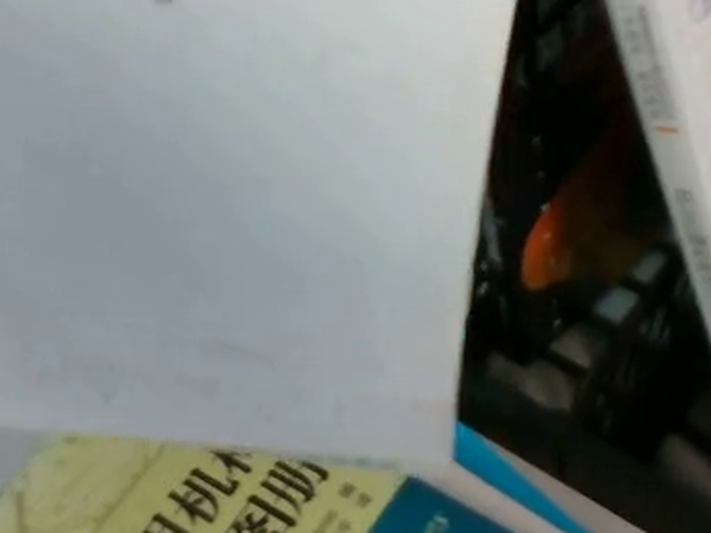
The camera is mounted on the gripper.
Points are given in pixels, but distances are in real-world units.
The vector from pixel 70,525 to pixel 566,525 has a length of 15.6 centimeters.
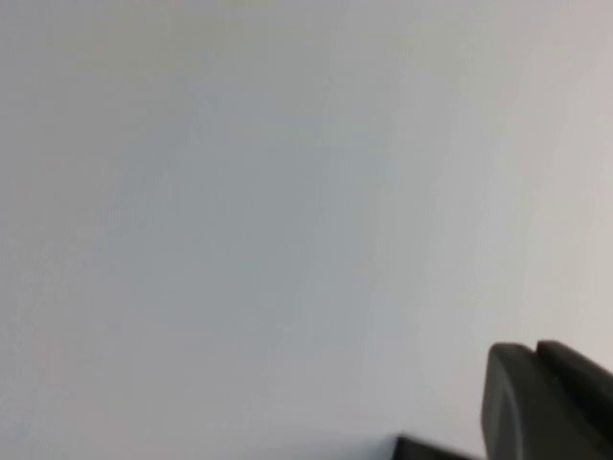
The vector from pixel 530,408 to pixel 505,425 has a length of 1.6 centimeters.
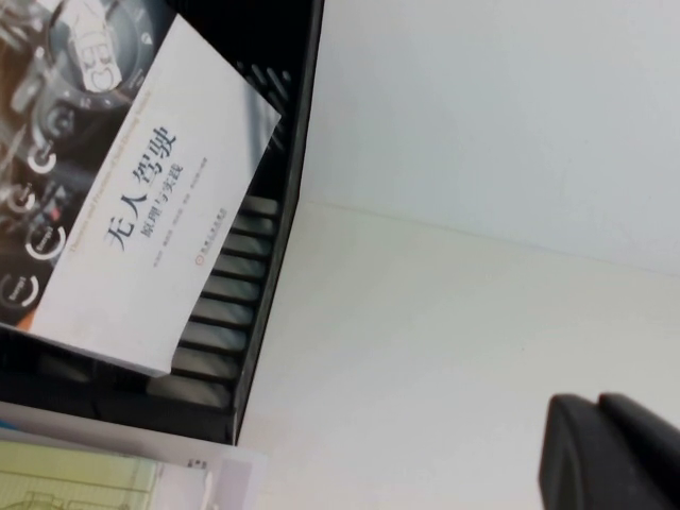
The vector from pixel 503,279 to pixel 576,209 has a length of 8.9 centimeters.
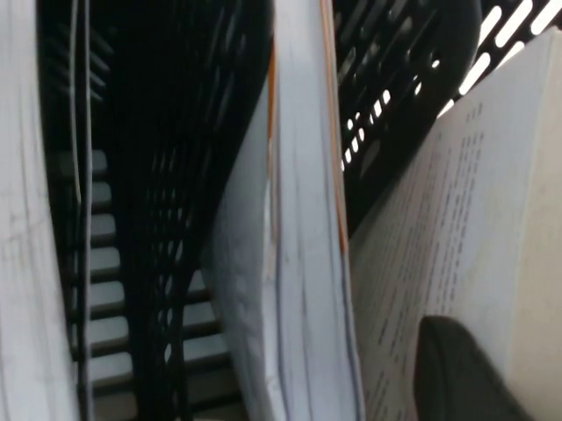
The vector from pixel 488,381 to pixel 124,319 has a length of 31.6 centimeters.
